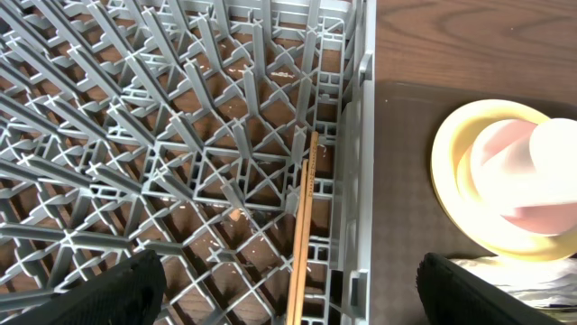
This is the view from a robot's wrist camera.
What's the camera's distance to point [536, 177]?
~24.6 centimeters
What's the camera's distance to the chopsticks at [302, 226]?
~28.5 centimeters
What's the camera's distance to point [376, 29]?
~40.4 centimeters
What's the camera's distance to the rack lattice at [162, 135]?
~31.9 centimeters
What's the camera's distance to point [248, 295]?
~28.4 centimeters
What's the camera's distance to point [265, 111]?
~34.2 centimeters
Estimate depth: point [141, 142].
~30.2 centimeters
